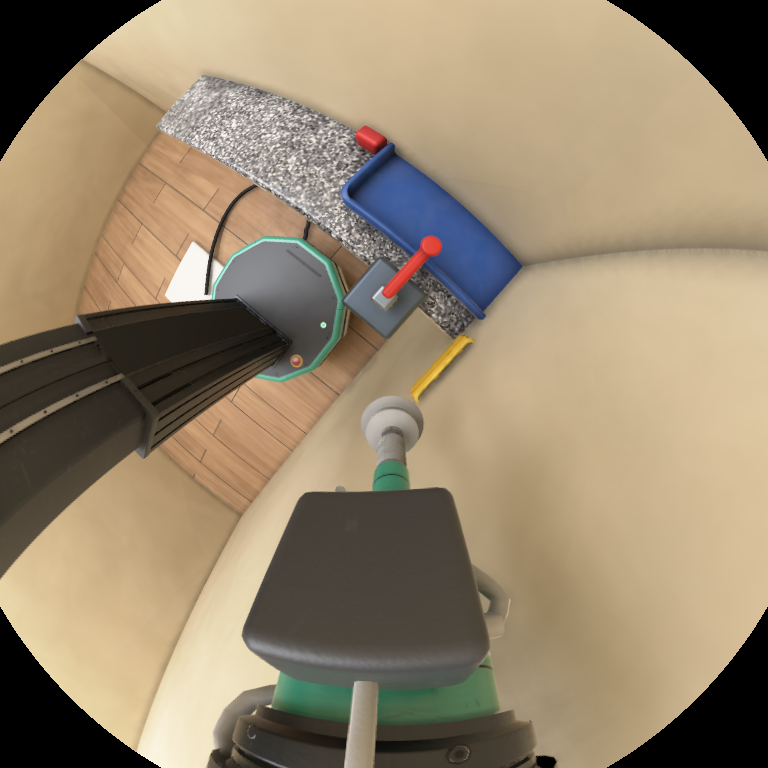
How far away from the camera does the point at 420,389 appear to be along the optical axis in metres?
0.37

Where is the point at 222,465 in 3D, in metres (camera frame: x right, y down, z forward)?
(-0.986, 0.497, 1.376)

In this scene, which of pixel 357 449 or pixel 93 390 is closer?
pixel 93 390

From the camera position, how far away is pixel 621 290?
147mm

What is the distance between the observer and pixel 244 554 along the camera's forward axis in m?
0.63

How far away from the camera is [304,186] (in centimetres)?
33.7

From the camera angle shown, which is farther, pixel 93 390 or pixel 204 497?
pixel 204 497

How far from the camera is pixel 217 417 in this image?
1278 millimetres

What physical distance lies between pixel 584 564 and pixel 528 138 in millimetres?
301

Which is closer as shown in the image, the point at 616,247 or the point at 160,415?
the point at 616,247

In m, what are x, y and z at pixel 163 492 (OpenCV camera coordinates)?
(-1.353, 0.666, 1.152)

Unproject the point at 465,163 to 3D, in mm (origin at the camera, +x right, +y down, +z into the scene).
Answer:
(99, -269, 238)

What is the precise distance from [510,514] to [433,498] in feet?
0.39

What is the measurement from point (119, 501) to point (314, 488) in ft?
4.72

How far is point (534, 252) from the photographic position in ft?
1.01

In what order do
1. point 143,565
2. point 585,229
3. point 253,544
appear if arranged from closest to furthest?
point 585,229
point 253,544
point 143,565

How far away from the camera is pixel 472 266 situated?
1.225 feet

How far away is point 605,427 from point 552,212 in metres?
0.24

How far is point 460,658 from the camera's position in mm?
17

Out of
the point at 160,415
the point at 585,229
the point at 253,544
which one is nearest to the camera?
the point at 585,229

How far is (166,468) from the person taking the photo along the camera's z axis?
4.225 ft

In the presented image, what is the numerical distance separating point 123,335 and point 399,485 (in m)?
0.54

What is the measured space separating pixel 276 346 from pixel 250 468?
94.5 centimetres
